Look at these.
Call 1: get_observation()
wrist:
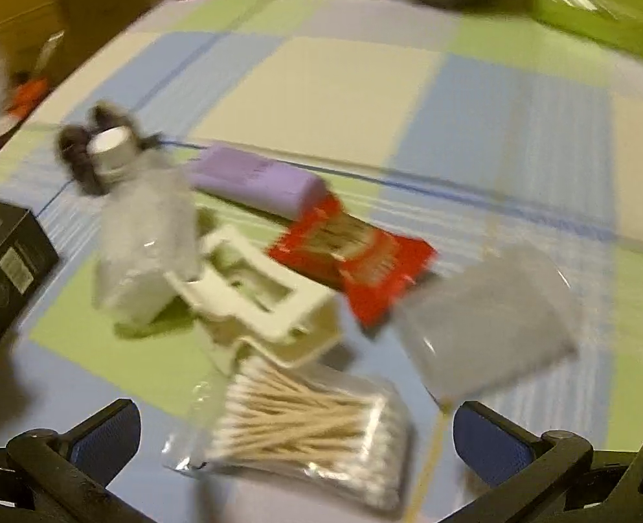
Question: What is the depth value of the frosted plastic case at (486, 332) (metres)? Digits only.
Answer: 0.190

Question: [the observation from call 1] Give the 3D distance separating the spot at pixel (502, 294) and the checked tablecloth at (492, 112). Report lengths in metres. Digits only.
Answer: 0.173

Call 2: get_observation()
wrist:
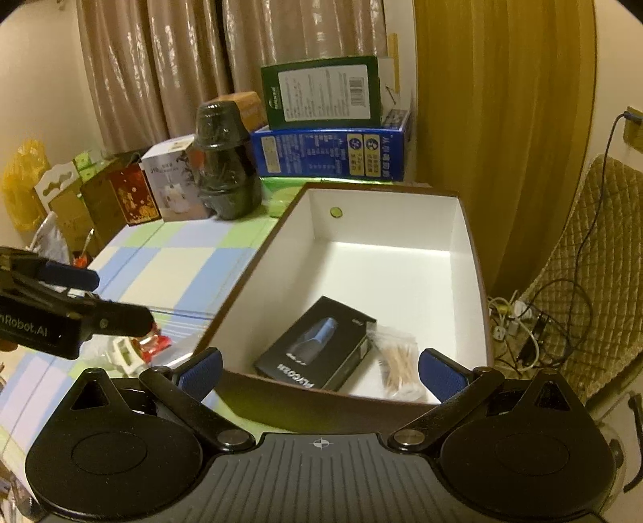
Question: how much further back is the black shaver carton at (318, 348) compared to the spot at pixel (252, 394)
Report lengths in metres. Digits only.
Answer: 0.073

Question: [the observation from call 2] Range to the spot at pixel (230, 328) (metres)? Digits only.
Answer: 0.294

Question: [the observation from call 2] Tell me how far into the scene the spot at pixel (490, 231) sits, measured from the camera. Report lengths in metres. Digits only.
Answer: 0.746

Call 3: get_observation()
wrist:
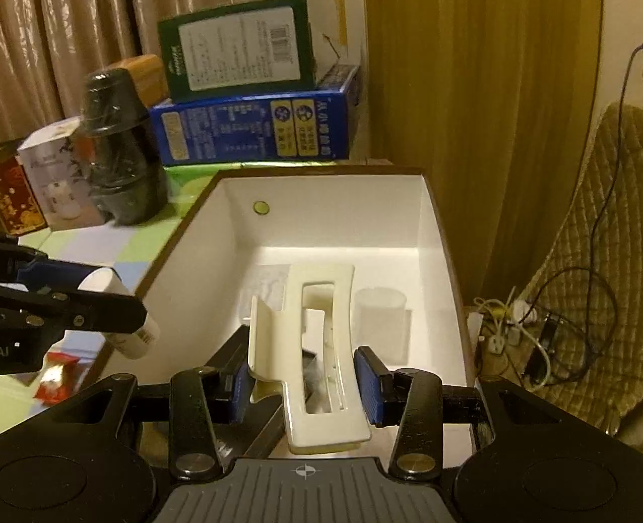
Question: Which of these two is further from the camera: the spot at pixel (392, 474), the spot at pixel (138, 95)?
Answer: spot at pixel (138, 95)

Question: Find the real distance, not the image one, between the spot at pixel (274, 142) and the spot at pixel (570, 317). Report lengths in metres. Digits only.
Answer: 0.669

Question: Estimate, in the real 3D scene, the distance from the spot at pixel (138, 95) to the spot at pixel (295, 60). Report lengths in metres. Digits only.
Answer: 0.241

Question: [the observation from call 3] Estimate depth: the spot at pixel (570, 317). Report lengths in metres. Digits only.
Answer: 0.665

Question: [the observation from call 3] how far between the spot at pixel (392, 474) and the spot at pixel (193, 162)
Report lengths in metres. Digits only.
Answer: 0.529

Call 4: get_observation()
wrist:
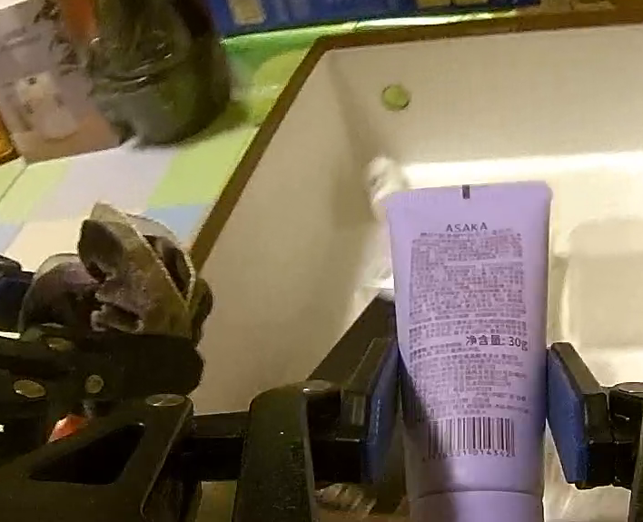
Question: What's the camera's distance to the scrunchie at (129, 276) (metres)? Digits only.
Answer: 0.178

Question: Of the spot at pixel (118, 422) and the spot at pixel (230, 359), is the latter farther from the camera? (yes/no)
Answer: yes

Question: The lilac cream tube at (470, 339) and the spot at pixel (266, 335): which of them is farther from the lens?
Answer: spot at pixel (266, 335)

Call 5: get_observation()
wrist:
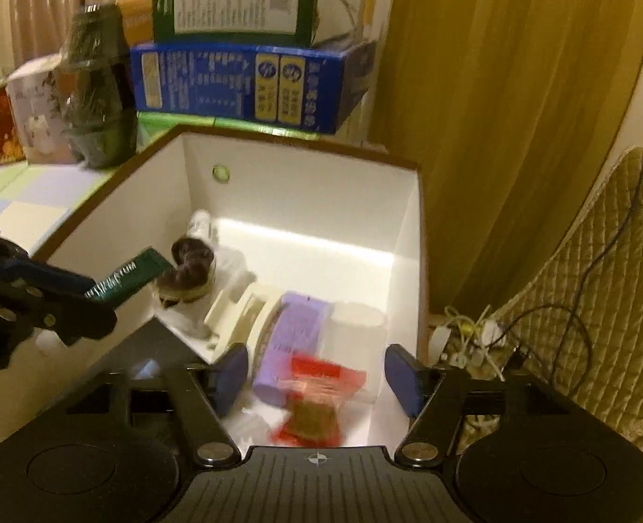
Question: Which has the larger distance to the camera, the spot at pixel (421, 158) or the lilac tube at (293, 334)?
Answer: spot at pixel (421, 158)

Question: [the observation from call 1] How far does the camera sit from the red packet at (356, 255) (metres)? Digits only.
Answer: 0.221

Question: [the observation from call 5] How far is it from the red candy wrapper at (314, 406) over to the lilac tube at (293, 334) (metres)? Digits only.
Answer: 0.064

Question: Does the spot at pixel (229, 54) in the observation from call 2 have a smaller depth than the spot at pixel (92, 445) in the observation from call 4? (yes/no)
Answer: no

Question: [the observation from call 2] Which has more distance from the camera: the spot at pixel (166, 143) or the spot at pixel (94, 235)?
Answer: spot at pixel (94, 235)

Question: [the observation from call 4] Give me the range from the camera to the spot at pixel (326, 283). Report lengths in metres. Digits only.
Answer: 0.431

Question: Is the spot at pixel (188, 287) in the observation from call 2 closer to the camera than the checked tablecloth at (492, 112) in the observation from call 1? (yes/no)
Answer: no

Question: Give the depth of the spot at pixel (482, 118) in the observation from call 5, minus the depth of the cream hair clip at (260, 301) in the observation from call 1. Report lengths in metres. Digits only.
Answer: 0.326

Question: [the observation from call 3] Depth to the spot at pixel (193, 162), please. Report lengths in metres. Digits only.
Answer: 0.513

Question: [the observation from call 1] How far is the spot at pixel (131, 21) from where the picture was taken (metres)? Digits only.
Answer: 1.196

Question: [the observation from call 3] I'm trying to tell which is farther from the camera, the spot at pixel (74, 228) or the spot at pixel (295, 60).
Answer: spot at pixel (74, 228)

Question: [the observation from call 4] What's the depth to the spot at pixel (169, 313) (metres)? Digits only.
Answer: 0.179

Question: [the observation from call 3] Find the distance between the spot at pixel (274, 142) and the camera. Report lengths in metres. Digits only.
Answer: 0.475

